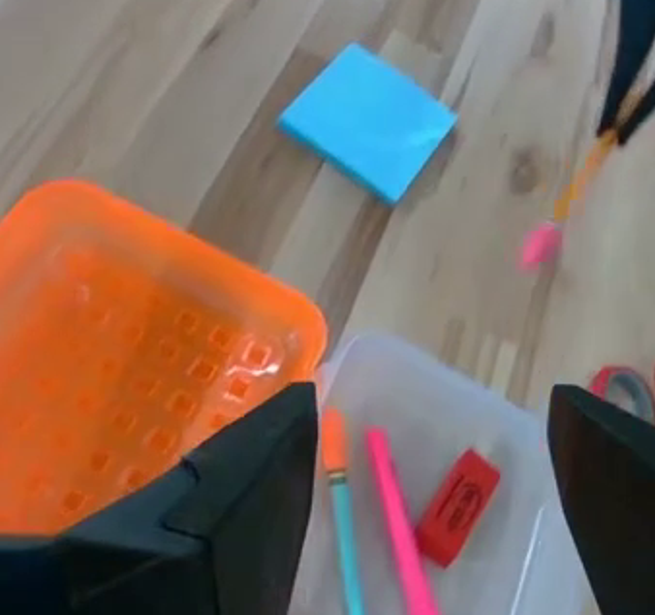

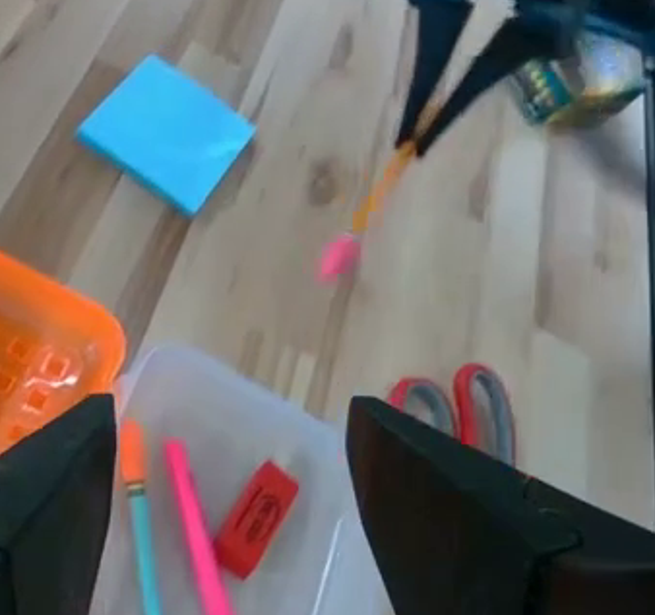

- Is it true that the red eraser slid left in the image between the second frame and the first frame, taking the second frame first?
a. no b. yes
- a. no
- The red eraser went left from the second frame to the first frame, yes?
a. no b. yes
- a. no
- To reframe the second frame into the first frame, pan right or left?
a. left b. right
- a. left
